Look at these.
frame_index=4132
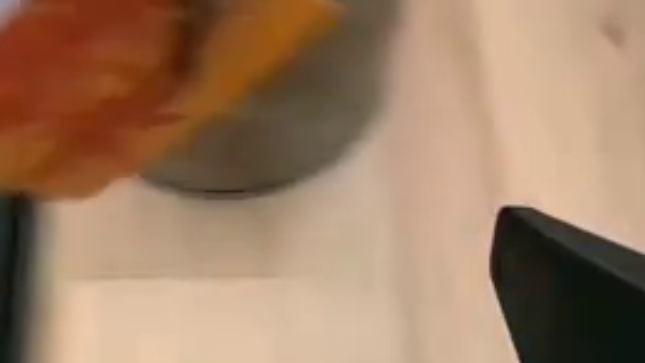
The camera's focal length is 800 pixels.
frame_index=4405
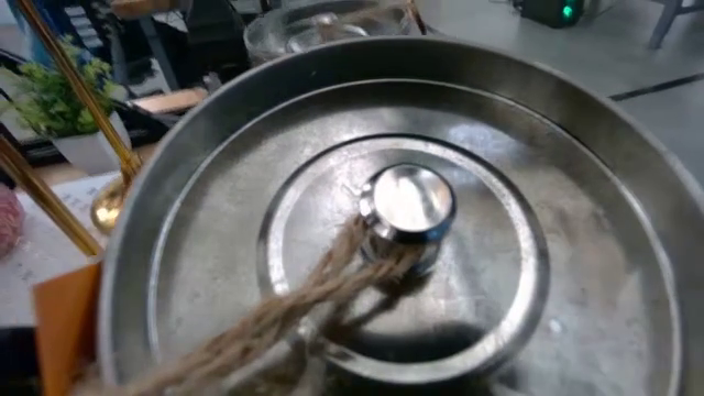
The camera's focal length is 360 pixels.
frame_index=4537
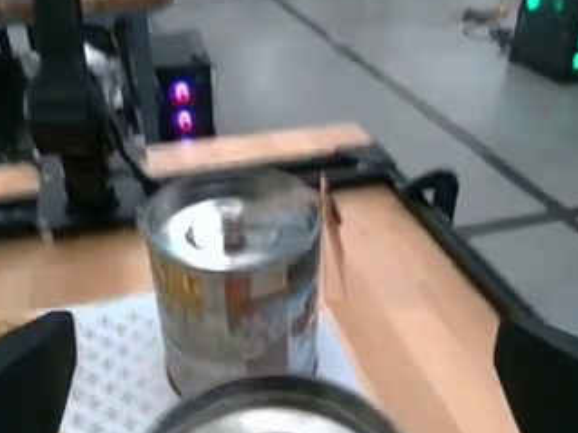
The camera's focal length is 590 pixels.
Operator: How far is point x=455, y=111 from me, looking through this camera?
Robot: The photo places point x=455, y=111 at a depth of 312.2 cm.
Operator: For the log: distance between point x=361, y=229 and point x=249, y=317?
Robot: Going straight from point x=361, y=229 to point x=249, y=317 covers 46.0 cm.
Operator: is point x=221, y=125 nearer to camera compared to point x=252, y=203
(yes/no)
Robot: no
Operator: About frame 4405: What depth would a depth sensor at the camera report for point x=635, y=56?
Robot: The camera sees point x=635, y=56 at a depth of 246.1 cm.
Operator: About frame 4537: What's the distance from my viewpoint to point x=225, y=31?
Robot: Measured from the camera, point x=225, y=31 is 437.3 cm away.
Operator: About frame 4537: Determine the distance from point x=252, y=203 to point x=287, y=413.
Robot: A string stretched from point x=252, y=203 to point x=287, y=413 would measure 11.3 cm.
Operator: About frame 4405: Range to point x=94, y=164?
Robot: The distance from the camera to point x=94, y=164 comes out to 51.1 cm.
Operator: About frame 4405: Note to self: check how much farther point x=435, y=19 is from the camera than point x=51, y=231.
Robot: Measured from the camera, point x=435, y=19 sits behind point x=51, y=231 by 343.6 cm.
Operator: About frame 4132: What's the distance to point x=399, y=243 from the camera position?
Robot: The estimated depth of point x=399, y=243 from the camera is 16.6 cm.
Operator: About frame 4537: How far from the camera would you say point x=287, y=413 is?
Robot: The photo places point x=287, y=413 at a depth of 16.3 cm.
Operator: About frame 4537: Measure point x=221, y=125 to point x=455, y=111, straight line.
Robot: Point x=455, y=111 lies at a distance from point x=221, y=125 of about 120.6 cm.
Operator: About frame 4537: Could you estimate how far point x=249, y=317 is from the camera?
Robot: Point x=249, y=317 has a depth from the camera of 23.2 cm.
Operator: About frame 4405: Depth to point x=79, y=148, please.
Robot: The distance between the lens and point x=79, y=148 is 48.8 cm.
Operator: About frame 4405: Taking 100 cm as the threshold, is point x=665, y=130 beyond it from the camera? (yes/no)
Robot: yes
